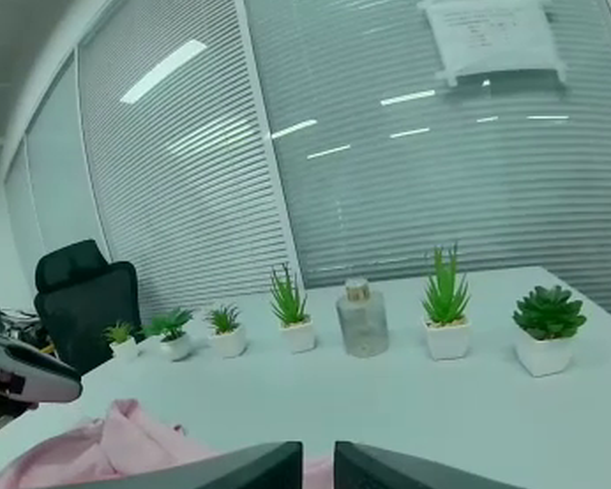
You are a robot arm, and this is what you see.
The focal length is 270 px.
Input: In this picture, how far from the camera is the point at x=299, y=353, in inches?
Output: It's 15.0 inches away.
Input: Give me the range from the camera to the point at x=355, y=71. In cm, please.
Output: I'd say 72.9 centimeters.
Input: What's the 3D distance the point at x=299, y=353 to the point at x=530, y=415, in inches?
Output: I'd say 12.2 inches.
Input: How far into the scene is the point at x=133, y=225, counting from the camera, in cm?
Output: Looks like 120.0 centimeters.
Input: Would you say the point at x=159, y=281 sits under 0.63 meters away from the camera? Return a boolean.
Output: False
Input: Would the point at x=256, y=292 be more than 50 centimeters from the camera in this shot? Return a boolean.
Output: True
